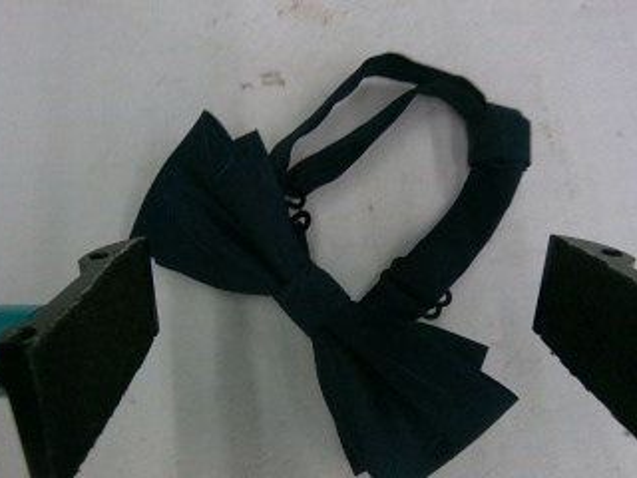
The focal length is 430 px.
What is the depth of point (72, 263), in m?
0.139
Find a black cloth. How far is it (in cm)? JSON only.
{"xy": [415, 401], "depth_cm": 12.2}
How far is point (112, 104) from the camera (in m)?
0.148
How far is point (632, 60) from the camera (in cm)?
16.4
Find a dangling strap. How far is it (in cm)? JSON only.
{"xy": [421, 275], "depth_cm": 13.7}
